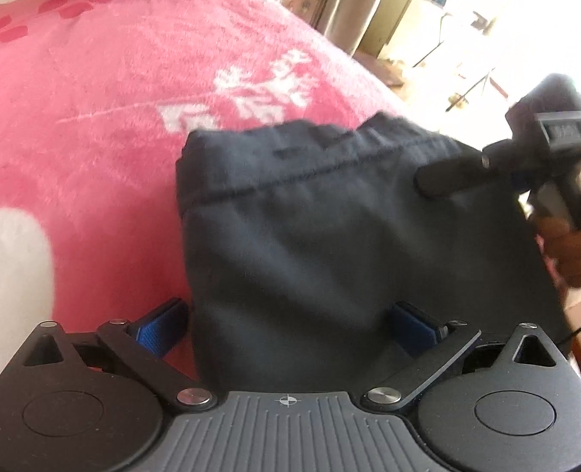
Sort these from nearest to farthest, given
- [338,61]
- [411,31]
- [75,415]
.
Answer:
[75,415] < [338,61] < [411,31]

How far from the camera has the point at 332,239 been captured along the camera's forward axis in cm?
13.3

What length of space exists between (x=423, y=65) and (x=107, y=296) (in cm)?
204.2

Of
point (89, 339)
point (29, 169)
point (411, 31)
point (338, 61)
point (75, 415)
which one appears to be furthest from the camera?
point (411, 31)

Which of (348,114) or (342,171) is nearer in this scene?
(342,171)

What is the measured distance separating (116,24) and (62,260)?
0.273 meters

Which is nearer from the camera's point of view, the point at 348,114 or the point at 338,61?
the point at 348,114

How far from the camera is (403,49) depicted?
1515mm

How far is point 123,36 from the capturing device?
0.776ft

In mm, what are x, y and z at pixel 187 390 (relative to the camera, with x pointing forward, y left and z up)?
(63, 23, -35)

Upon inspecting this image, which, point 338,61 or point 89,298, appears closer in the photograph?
point 89,298

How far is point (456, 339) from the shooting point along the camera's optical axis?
0.083 metres

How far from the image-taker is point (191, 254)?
0.115 metres

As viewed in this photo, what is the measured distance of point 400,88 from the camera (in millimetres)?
1418

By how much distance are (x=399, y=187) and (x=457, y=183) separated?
0.032m

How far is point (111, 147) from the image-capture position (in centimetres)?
17.1

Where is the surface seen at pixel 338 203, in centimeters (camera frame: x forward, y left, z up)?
(14.0, -2.1, 1.4)

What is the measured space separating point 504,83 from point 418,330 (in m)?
2.846

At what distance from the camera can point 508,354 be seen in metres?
0.068

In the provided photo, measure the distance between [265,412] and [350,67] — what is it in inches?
13.35

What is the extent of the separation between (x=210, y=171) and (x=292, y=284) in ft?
0.179

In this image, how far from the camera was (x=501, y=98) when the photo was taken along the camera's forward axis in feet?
6.662

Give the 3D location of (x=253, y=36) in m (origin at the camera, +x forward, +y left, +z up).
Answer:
(0.284, 0.038, 0.207)
